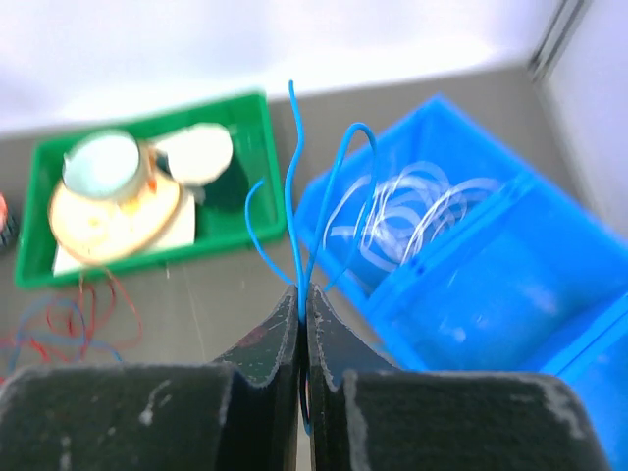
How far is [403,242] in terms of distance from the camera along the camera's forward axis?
515mm

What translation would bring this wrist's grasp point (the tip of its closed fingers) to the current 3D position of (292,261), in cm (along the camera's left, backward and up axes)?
(2.5, -38.1, -1.1)

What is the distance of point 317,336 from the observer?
9.4cm

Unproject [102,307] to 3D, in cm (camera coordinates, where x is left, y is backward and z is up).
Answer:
(29.8, -53.7, -9.7)

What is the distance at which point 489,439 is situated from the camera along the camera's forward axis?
30 mm

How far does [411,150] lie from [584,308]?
283mm

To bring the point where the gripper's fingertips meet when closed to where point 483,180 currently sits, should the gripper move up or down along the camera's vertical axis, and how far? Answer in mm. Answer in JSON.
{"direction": "up", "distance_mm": 93}

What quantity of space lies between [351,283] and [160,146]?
0.389 metres

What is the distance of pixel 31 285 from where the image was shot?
1.626 feet

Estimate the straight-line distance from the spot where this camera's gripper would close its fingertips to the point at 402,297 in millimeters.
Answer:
281

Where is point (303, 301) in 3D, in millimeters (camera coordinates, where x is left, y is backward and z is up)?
(3, -122, -20)

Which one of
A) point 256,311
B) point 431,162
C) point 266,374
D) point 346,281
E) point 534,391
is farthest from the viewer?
point 431,162

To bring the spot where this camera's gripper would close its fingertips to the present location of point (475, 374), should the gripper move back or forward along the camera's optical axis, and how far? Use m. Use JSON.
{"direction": "back", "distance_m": 0.115}

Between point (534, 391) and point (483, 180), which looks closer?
point (534, 391)

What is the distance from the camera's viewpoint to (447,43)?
0.619 m

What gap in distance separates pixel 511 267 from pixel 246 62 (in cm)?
50.7

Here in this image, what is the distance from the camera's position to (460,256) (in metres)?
0.440

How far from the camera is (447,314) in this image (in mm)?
474

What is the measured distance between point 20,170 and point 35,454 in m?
0.815

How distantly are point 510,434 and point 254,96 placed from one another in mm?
609

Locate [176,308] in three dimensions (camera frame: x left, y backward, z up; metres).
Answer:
(0.188, -0.524, -0.096)

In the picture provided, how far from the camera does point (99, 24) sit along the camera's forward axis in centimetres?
55.2

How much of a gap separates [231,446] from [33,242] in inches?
24.89

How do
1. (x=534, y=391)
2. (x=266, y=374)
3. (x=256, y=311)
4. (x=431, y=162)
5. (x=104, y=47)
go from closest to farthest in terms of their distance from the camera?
(x=534, y=391) → (x=266, y=374) → (x=256, y=311) → (x=431, y=162) → (x=104, y=47)

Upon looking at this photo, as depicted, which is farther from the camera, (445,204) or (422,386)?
(445,204)

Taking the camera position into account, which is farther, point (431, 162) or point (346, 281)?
point (431, 162)

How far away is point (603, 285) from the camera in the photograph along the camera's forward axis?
0.415m
